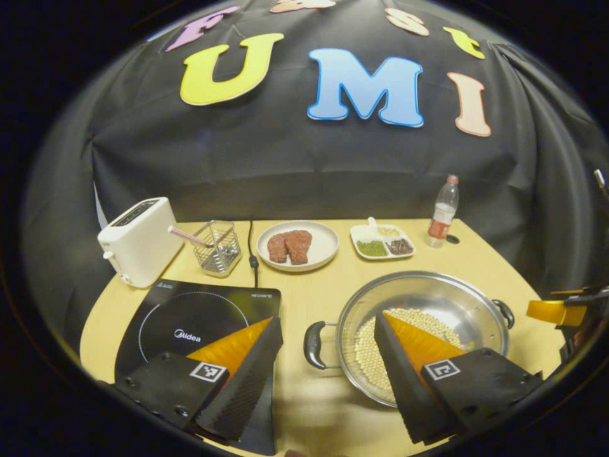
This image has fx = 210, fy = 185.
* **nearer item, the black induction cooktop located at (x=189, y=317) vs the surface at (x=209, y=293):** black induction cooktop located at (x=189, y=317)
* **nearer item, the surface at (x=494, y=238) vs the steel pot located at (x=424, y=296):** steel pot located at (x=424, y=296)
* **nearer item, the divided dish located at (x=382, y=241) vs the surface at (x=282, y=277):** surface at (x=282, y=277)
